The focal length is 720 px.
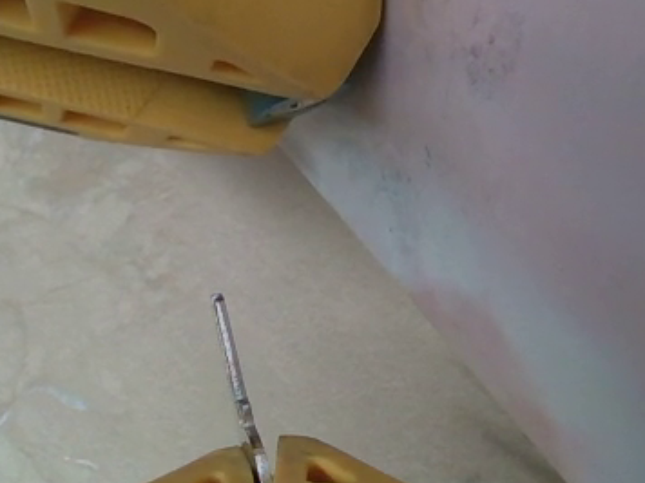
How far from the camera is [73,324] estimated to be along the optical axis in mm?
203

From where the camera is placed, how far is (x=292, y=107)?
0.308 ft

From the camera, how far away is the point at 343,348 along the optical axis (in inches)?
7.34

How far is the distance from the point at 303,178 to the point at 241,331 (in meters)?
0.053

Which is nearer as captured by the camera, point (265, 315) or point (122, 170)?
point (265, 315)

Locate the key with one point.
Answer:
(234, 377)

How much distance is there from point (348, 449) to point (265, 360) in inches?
1.26

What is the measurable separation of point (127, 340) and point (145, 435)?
0.029 meters

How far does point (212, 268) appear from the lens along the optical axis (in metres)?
0.206

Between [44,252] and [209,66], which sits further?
[44,252]

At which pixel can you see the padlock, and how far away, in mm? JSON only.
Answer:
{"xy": [265, 107], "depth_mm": 95}

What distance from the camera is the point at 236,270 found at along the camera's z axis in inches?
8.06

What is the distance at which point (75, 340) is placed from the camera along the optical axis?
20.1cm

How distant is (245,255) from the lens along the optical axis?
20.7 cm

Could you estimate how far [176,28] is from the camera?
70 millimetres

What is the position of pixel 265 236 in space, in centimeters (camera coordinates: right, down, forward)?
(-1.7, -0.2, 21.0)

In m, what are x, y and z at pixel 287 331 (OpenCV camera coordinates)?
(-0.010, 0.024, 0.192)

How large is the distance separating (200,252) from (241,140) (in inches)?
4.29

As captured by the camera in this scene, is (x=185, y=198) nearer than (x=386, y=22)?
No
